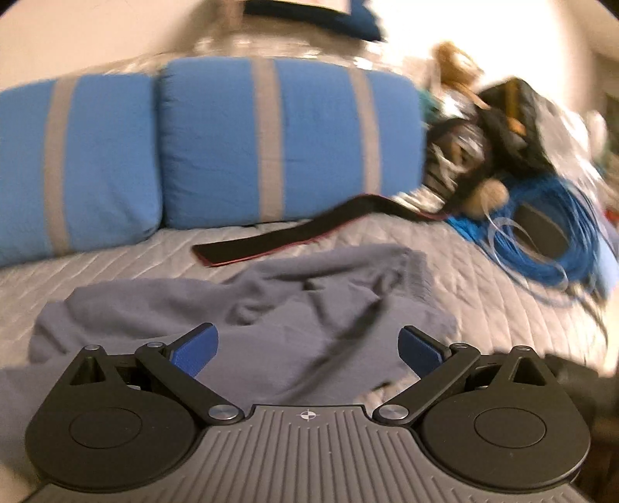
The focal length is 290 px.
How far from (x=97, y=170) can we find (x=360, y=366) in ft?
1.634

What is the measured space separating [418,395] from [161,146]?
0.531 metres

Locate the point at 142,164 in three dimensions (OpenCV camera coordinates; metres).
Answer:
(-0.293, -0.181, 0.441)

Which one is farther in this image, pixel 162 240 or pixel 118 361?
pixel 162 240

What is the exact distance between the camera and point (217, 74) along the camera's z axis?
17.44 inches

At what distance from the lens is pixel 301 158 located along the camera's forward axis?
21.47 inches

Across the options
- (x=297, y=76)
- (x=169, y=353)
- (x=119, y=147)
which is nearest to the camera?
(x=169, y=353)

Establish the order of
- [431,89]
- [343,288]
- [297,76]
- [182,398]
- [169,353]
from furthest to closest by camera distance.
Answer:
[431,89], [297,76], [343,288], [169,353], [182,398]

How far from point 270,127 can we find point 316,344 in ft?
1.377

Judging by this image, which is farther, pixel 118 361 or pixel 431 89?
pixel 431 89

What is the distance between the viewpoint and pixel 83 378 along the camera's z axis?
0.064 meters

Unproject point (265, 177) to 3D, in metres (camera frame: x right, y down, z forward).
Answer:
(-0.078, -0.167, 0.531)

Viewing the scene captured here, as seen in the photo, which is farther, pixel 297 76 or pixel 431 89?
pixel 431 89

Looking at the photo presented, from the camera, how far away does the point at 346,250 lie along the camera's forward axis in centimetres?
42.1

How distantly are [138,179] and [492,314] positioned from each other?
23.17 inches

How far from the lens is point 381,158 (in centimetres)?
60.4

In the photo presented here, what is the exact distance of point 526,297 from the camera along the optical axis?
35.2cm

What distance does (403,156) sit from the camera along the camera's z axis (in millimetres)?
620

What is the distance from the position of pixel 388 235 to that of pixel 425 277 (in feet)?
0.430

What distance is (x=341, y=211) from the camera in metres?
0.531

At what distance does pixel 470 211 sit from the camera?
0.589 m

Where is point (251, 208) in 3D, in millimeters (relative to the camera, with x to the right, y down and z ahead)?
(-105, -108, 543)
